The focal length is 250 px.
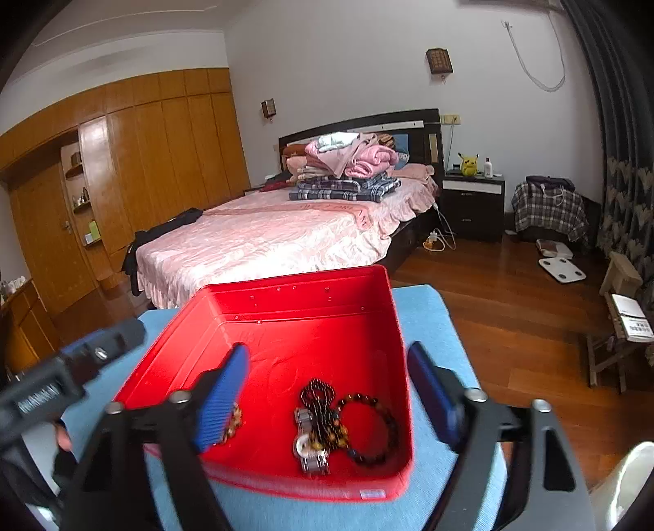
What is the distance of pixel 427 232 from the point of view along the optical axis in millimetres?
1671

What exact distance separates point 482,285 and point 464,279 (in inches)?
4.57

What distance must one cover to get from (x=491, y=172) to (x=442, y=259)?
0.768m

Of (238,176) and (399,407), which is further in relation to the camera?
(238,176)

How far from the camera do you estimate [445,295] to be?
1.131 m

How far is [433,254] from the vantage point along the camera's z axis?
1.526 m

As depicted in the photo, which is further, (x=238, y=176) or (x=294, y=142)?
(x=238, y=176)

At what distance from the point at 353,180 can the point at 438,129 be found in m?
1.198

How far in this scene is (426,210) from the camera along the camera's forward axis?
162.0 cm

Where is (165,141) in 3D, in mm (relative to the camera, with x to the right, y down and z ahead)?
(-2012, -1710, 2291)

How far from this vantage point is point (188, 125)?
2.473 m

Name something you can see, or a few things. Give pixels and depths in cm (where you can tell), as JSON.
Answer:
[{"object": "small stool", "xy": [621, 273]}, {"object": "dark bead bracelet", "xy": [374, 428]}, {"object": "pink cover", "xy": [266, 241], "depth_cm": 83.3}, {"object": "metal watch", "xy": [312, 454], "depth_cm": 15.5}, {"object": "nightstand", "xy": [471, 200], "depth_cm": 149.0}, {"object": "white scale", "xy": [562, 269]}]

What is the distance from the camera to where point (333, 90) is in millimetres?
2047

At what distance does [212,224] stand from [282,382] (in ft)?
4.331

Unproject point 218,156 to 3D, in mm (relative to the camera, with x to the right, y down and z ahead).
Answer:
(-1520, -1706, 2964)

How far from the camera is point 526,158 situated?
4.389 feet

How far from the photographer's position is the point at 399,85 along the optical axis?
1.671 metres

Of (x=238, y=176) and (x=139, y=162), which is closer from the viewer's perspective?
(x=139, y=162)
